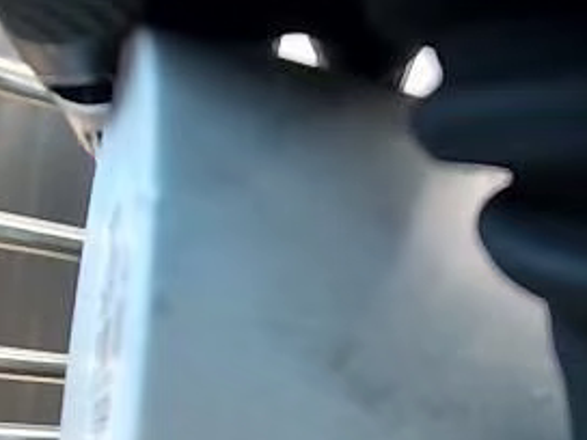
The camera's distance to the point at (290, 89) comes out to 3 inches.
The point at (391, 268) appears at a camera distance of 3 inches.
The distance between the lens and the point at (439, 171) is 3 inches.
The depth of the point at (346, 268) is 3 inches.
The estimated depth of the point at (521, 328) from the camera is 3 inches.
The camera is separated from the point at (314, 264) by 3 inches.
